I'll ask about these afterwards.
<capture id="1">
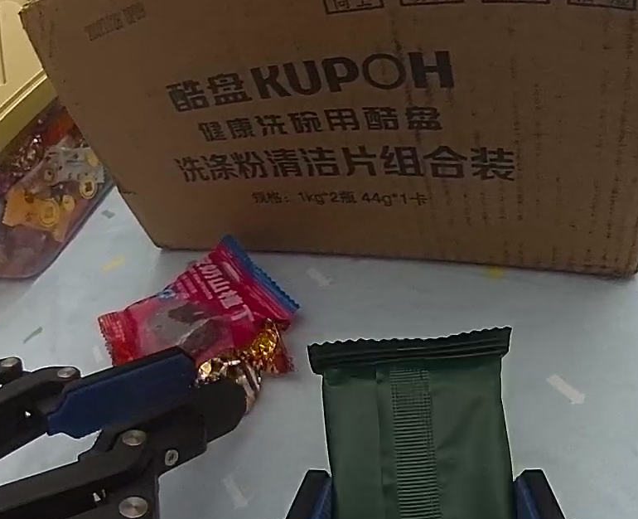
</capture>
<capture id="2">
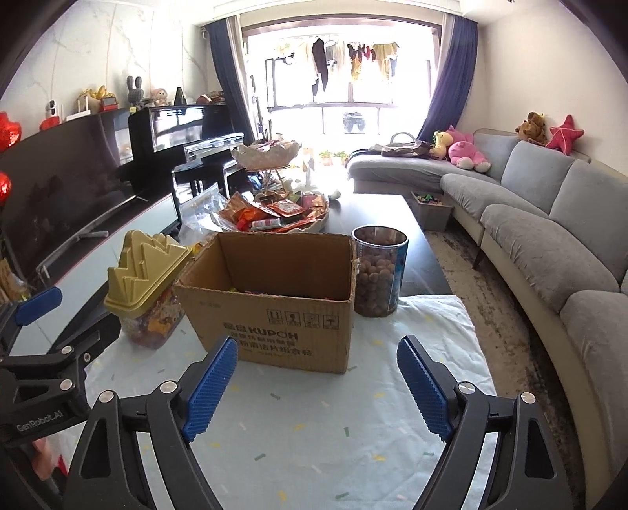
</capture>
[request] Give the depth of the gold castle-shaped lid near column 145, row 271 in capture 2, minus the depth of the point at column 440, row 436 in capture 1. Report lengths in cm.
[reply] 24.2 centimeters.
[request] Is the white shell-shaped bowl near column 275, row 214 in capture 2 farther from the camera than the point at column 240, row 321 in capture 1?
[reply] Yep.
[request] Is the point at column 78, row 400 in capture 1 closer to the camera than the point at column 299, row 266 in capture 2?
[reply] Yep.
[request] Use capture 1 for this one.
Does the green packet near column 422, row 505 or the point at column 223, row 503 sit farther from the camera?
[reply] The point at column 223, row 503.
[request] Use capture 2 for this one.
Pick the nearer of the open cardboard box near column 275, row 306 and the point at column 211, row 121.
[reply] The open cardboard box near column 275, row 306.
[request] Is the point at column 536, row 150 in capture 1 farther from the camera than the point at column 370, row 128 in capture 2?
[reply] Nope.
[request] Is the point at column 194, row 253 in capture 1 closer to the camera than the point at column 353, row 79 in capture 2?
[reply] Yep.
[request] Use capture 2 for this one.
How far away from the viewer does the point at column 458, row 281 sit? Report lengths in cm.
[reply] Approx. 112.4 centimeters.
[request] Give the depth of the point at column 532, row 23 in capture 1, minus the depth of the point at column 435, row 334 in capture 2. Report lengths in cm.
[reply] -26.3 centimeters.
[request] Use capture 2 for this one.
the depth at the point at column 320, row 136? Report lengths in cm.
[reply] Approx. 375.3 centimeters.
